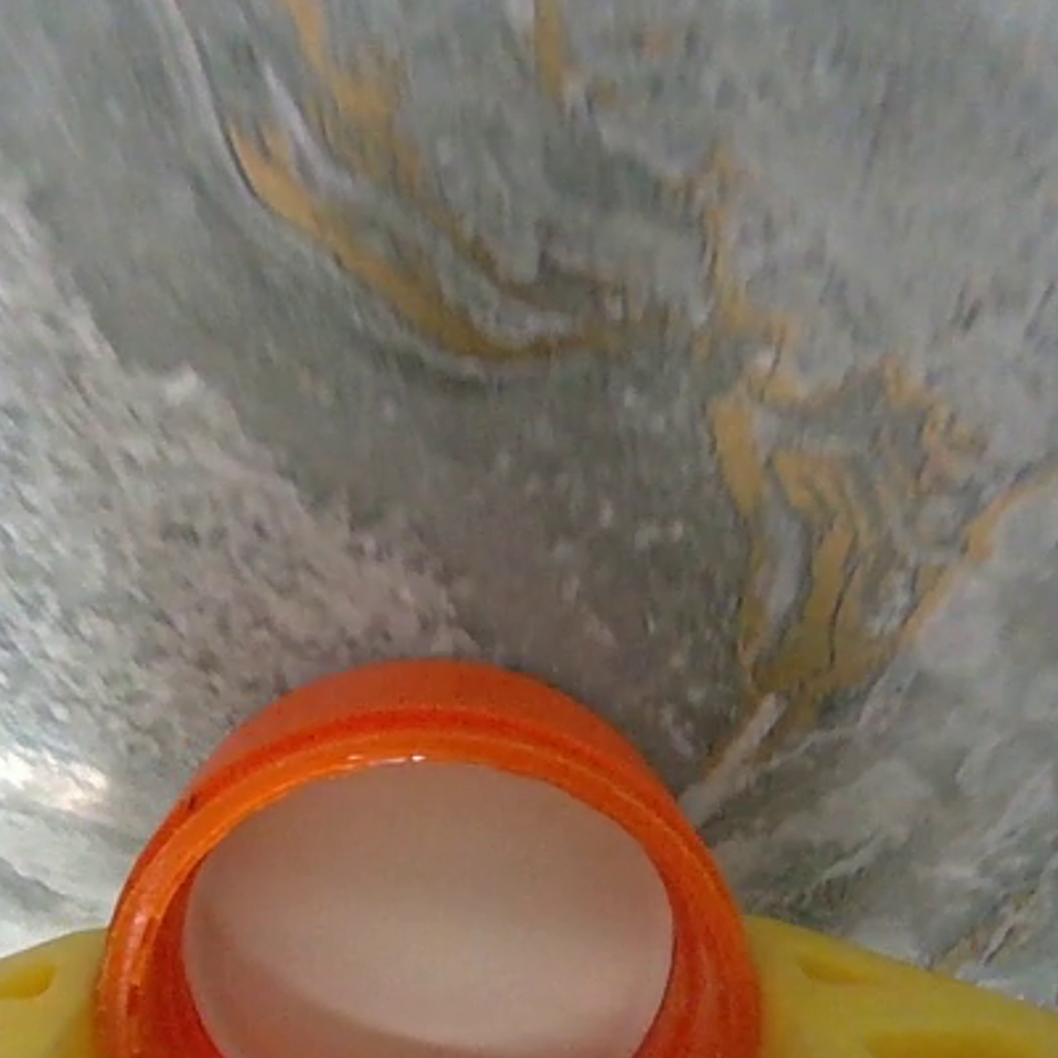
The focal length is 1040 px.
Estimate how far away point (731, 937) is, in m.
0.080
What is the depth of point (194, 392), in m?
0.088
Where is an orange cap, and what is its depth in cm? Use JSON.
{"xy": [427, 948], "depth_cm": 9.3}
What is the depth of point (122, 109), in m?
0.082
